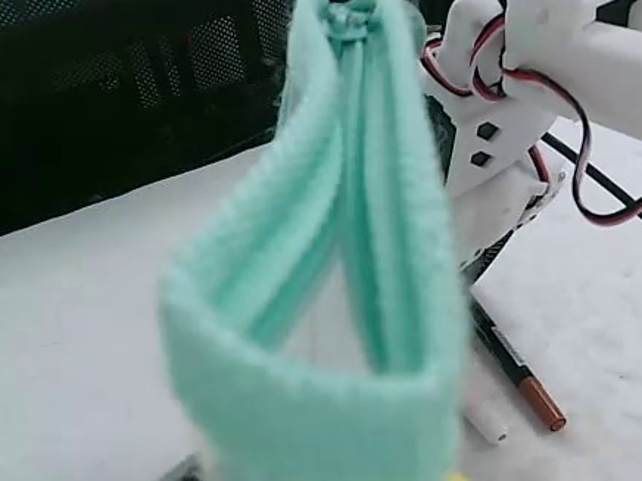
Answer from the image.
How far is pixel (595,308) from where the picture was taken?
Roughly 0.343 meters.
What is the Euclidean distance between pixel (523,336) and pixel (549,66)?
Roughly 0.160 meters.
Is pixel (524,65) nearer than 0.1 meters to the camera or not? Reply YES or NO.
NO.
Determine the distance from pixel (488,62) to pixel (595,308).
Roughly 0.165 meters.
Verify: pixel (549,66) has smaller depth from the camera than pixel (523,336). Reply YES or NO.
YES.
